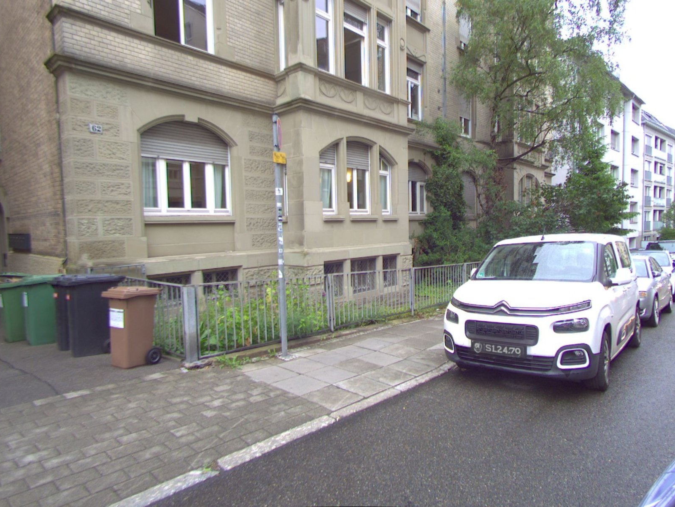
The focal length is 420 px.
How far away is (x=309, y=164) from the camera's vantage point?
972 centimetres

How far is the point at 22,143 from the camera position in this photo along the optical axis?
31.5ft

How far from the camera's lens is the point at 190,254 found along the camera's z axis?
8799 millimetres

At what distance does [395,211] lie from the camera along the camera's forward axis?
1232 centimetres

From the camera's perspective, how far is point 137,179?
7954 mm

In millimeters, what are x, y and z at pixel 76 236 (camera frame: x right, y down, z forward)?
(-4423, -282, 7286)

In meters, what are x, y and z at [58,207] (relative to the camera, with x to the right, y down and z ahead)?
(-5.12, -0.81, 7.91)

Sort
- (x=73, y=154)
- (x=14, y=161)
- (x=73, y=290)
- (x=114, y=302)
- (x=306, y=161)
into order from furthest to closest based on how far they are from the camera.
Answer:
(x=14, y=161)
(x=306, y=161)
(x=73, y=154)
(x=73, y=290)
(x=114, y=302)

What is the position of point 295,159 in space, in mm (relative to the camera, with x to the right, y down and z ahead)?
(-975, -2109, 9815)

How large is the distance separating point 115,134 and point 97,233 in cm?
175

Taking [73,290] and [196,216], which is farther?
[196,216]

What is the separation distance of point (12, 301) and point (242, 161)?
16.1 ft

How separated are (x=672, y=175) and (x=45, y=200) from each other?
6649 centimetres

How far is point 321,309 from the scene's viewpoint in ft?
24.1

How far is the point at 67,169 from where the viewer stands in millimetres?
7375

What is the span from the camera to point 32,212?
939 cm

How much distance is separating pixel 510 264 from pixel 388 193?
6060mm

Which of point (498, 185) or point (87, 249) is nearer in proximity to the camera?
point (87, 249)

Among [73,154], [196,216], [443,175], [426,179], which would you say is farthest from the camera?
[426,179]

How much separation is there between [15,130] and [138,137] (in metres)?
4.39

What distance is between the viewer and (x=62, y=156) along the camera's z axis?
296 inches

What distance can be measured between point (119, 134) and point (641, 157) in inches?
1771

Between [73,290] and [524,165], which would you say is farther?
[524,165]
